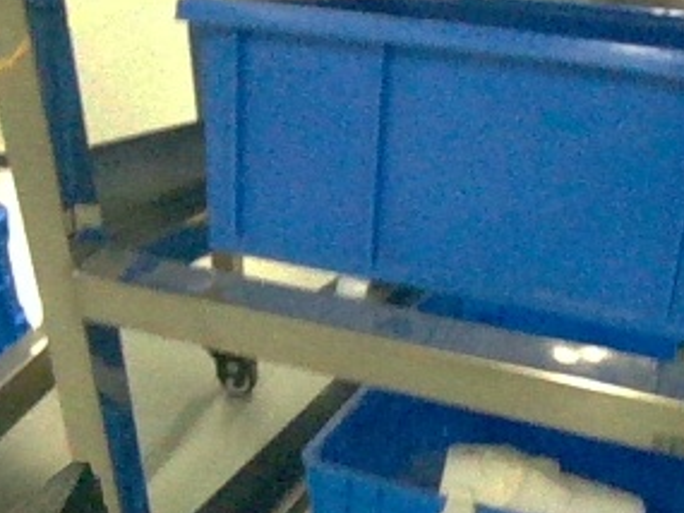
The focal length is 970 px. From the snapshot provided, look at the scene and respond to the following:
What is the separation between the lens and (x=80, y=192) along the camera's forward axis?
671 millimetres

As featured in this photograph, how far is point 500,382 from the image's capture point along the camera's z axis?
0.57 m

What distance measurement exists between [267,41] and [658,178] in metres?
0.26

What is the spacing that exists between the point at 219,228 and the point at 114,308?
3.52 inches

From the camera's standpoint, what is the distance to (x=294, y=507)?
112.6 centimetres

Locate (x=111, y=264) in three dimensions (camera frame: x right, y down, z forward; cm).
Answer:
(-15.7, 0.6, 68.2)

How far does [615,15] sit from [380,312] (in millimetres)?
387

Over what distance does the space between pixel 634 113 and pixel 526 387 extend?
170mm

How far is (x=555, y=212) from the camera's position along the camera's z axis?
0.58m

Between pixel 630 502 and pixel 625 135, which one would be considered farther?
pixel 630 502

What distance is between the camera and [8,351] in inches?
43.93

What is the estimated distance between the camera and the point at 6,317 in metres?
1.11

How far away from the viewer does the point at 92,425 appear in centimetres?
74.5

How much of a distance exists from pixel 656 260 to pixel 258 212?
0.874ft

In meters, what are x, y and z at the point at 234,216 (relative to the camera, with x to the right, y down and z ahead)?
(-0.073, -0.027, 0.675)

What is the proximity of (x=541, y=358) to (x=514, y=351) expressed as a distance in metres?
0.02

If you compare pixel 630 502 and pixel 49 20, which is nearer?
pixel 49 20

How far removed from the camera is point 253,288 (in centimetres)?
65.1

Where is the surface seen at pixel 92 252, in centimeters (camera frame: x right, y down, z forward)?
(-17.2, -0.2, 69.1)

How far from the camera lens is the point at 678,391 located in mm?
537
